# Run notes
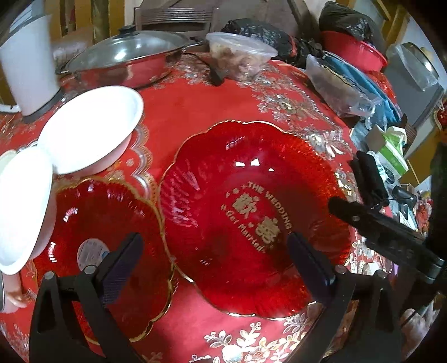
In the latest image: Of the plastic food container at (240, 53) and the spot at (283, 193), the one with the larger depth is the plastic food container at (240, 53).
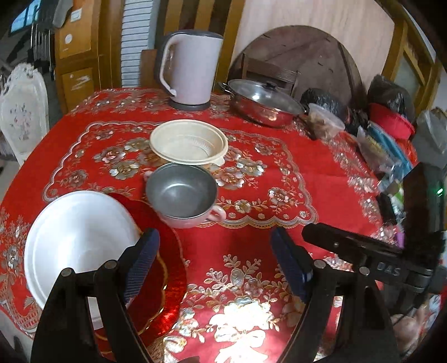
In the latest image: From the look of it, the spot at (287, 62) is 89.0 cm from the camera.
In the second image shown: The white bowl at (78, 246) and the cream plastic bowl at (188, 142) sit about 29.7 cm from each other.
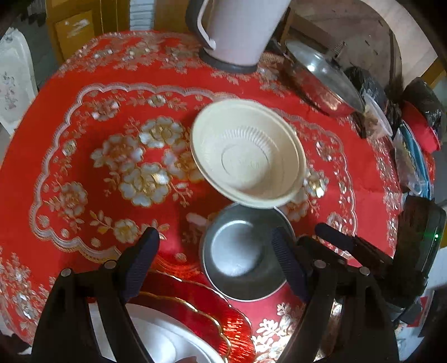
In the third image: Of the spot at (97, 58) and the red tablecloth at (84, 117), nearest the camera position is the red tablecloth at (84, 117).
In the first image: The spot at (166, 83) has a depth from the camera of 29.6 cm.
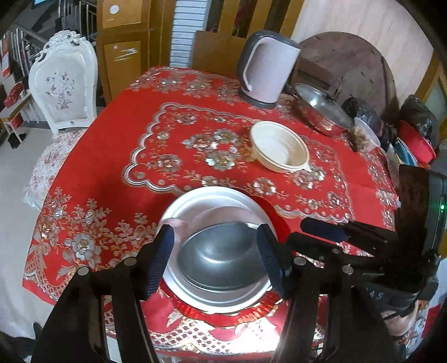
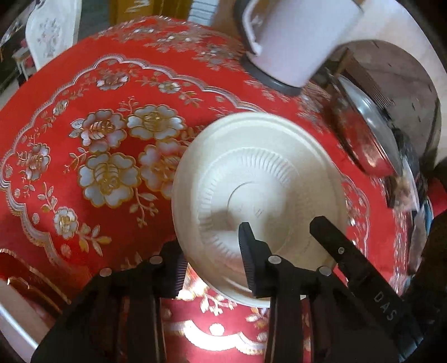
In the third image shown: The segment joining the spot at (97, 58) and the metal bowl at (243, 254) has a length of 50.2 cm.
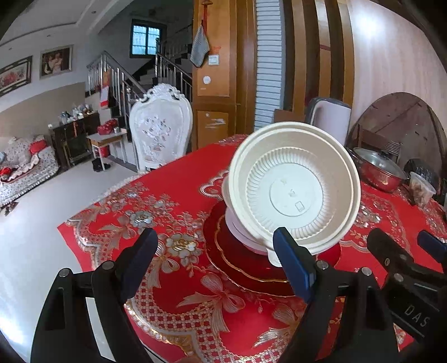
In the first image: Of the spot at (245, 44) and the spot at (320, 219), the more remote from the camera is the spot at (245, 44).
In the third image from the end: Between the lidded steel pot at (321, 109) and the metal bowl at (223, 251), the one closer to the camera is the metal bowl.
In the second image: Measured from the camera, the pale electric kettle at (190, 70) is 39.7 cm away.
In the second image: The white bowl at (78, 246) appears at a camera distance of 16.3 cm.
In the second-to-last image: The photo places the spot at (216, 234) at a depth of 12.9 cm.
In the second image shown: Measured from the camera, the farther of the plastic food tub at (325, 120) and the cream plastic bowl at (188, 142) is the plastic food tub.
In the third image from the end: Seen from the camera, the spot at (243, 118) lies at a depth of 45.3 cm.
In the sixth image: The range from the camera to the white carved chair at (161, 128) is 95.0 cm.
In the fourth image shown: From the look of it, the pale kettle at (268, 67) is 39.7 cm from the camera.
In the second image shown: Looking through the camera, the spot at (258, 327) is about 16.3 cm away.
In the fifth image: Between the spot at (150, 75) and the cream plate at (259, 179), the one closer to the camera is the cream plate at (259, 179).
